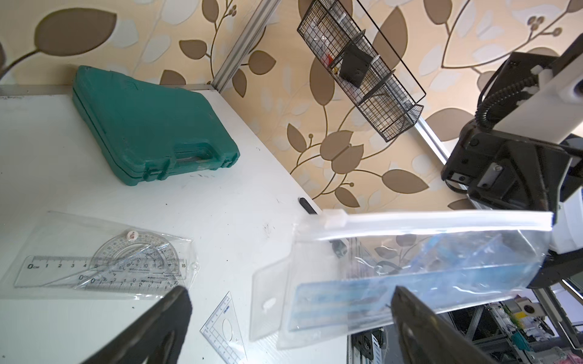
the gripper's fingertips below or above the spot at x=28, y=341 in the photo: Above.
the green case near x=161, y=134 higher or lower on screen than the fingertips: Higher.
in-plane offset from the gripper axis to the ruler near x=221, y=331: Left 10.1 cm and down 23.1 cm.
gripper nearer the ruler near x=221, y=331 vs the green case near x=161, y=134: The ruler.
